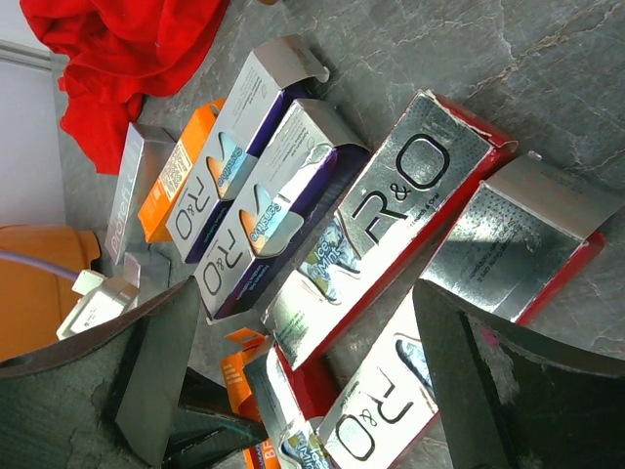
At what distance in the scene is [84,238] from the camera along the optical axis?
0.592m

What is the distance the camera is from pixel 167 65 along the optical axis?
391 millimetres

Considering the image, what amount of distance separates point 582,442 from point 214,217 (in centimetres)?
29.0

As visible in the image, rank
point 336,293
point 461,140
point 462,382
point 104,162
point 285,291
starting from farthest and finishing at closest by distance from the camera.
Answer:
point 104,162 > point 285,291 > point 336,293 > point 461,140 > point 462,382

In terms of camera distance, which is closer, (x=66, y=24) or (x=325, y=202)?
(x=325, y=202)

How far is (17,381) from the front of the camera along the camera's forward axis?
0.058 metres

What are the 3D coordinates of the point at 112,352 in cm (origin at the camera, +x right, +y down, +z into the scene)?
(-4.4, 2.6, 8.4)

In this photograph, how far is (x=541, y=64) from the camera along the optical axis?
18.5 cm

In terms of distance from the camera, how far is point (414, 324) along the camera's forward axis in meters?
0.194

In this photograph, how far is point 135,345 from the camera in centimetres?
9.5

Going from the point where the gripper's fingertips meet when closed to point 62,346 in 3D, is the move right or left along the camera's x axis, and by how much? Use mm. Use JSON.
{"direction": "left", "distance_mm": 54}

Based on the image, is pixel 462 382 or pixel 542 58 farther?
pixel 542 58

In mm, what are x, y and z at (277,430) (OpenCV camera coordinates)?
(-24, 141, 274)

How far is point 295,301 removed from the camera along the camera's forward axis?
25.1 cm

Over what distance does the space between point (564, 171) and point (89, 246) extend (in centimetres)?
62.2

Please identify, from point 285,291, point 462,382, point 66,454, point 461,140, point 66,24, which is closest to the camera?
point 66,454

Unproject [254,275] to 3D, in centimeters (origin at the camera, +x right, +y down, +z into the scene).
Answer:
(-4.3, 3.0, 29.3)

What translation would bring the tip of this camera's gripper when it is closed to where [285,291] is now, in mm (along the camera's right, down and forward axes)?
(-15, 17, 109)

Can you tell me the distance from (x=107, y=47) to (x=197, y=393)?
1.252 feet

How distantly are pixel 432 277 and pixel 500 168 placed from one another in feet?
0.200

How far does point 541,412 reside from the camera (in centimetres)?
6.9

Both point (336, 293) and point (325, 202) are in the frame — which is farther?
point (325, 202)

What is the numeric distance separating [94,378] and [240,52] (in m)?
0.325

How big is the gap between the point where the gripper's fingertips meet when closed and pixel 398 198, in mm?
79

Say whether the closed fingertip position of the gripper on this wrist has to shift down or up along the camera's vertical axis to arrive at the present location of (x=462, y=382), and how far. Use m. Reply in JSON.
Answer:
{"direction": "down", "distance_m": 0.019}

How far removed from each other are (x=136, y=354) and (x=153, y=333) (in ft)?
0.036

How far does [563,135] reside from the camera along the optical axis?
181mm
